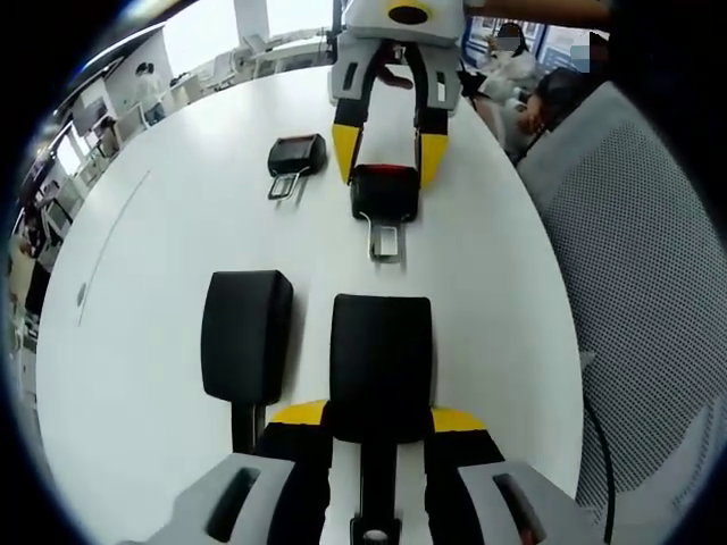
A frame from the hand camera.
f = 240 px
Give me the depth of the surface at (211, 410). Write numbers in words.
One hundred eighteen millimetres

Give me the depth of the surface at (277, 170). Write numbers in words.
One hundred ninety-one millimetres

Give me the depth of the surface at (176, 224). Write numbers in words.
One hundred eighty millimetres

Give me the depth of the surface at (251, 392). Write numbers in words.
One hundred nine millimetres

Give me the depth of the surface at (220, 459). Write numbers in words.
One hundred five millimetres

